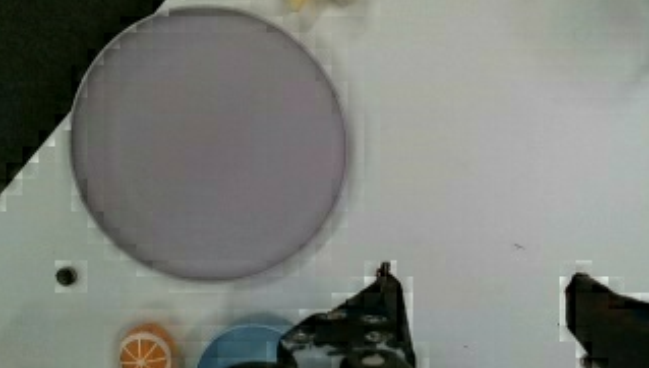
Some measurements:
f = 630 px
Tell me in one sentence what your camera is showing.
A large round greyish-purple plate lies on a pale surface, with an orange-slice-patterned object, part of something blue and a small black object nearby, and dark gripper fingers at the bottom edge.
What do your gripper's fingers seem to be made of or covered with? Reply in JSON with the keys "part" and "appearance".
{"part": "gripper fingers", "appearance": "dark, black material, possibly plastic or tape"}
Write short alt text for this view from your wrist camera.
A robot gripper's dark fingers reach over a white surface with a round plate and a few small items.
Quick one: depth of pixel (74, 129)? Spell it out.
Fifty-three centimetres.
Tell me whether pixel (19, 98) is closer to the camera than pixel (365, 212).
Nope.
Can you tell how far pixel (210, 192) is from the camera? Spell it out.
Fifty-two centimetres.
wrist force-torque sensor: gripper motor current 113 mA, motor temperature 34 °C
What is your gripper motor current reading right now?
My gripper motor current reads 113 mA.
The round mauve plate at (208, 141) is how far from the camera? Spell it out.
Fifty-three centimetres.
